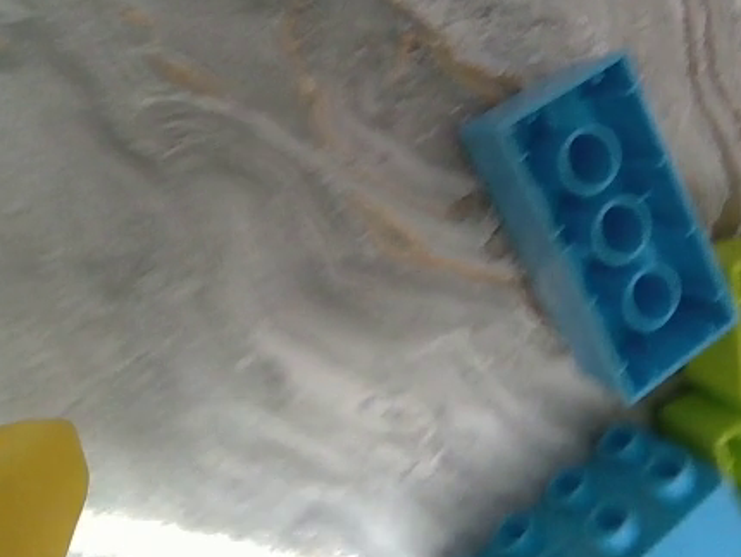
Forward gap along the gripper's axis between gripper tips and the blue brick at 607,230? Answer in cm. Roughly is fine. 5 cm
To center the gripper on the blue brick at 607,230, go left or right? right
